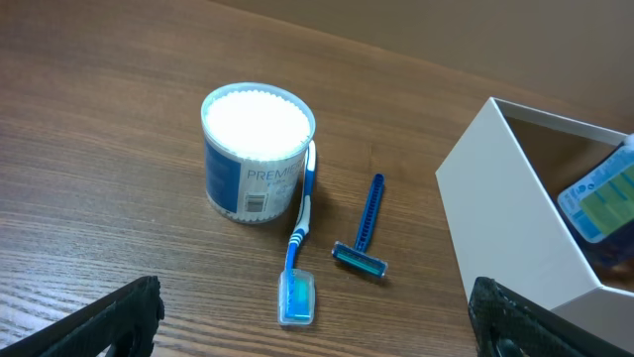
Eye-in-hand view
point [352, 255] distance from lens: 24.8cm
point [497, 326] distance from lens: 8.1cm
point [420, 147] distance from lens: 39.2cm
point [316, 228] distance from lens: 27.4cm
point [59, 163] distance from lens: 25.7cm
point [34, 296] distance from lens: 19.1cm
